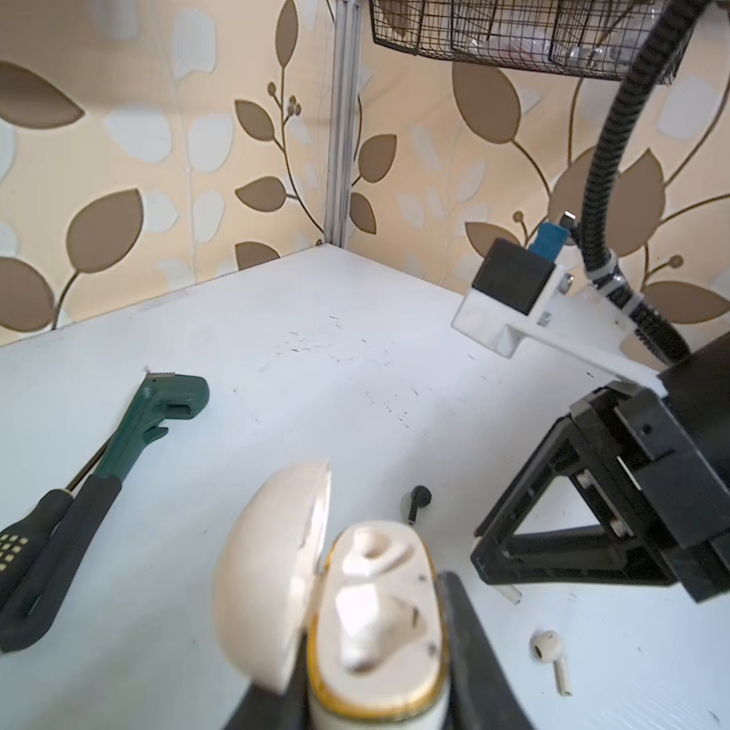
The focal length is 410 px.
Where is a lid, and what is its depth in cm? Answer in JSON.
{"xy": [271, 569], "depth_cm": 7.0}
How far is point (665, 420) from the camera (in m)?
0.133
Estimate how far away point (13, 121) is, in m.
0.398
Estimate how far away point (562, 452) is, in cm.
17.2
